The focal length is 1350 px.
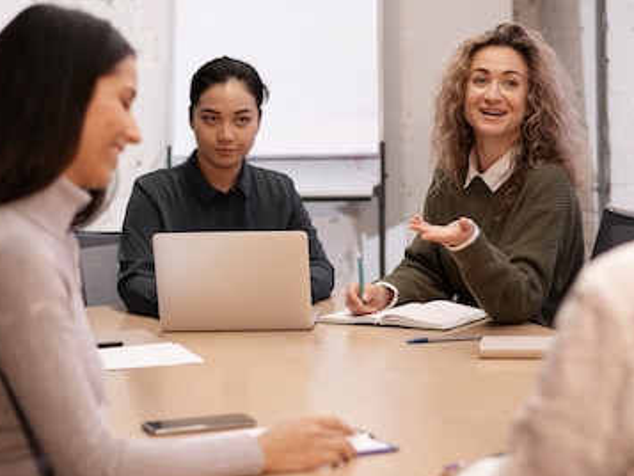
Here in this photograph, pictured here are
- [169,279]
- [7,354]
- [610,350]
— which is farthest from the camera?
[169,279]

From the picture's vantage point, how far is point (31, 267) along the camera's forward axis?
64.7 inches

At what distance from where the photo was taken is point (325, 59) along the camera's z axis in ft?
14.3

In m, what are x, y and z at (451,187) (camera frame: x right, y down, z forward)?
(0.33, -0.12, 3.31)

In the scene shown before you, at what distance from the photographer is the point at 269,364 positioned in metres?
2.54

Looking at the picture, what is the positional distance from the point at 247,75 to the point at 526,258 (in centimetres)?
91

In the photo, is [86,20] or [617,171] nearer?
[86,20]

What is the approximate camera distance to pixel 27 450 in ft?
5.71

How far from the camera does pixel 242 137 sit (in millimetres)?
3382

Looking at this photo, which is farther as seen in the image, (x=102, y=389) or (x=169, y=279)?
(x=169, y=279)

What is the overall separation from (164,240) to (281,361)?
432 millimetres

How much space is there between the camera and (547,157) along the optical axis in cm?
318

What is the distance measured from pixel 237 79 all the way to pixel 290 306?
0.76 metres

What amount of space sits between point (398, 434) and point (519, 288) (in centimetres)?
90

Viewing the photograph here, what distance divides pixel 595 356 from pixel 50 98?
2.70 ft

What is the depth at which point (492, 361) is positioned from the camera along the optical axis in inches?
98.5

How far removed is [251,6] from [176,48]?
0.91 feet

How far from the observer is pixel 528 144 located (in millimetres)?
3199

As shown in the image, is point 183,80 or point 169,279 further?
point 183,80

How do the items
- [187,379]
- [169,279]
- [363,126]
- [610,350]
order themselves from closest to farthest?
[610,350] → [187,379] → [169,279] → [363,126]

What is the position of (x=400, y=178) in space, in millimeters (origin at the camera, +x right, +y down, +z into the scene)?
(285, -203, 4605)

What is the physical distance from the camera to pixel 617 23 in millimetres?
4409

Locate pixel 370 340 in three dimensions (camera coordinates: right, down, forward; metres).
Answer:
(0.11, 0.21, 2.76)
